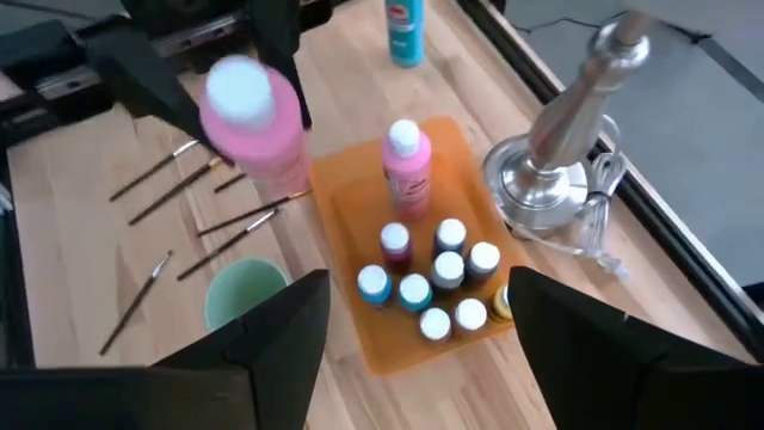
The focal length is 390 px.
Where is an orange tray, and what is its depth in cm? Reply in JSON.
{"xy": [351, 195], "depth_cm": 51.0}
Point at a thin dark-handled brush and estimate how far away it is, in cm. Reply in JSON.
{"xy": [258, 222], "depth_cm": 50.2}
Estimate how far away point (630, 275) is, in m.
0.446
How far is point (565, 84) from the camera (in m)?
1.588
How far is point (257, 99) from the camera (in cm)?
17.3
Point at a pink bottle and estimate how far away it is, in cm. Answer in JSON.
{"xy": [247, 103], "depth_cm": 17.2}
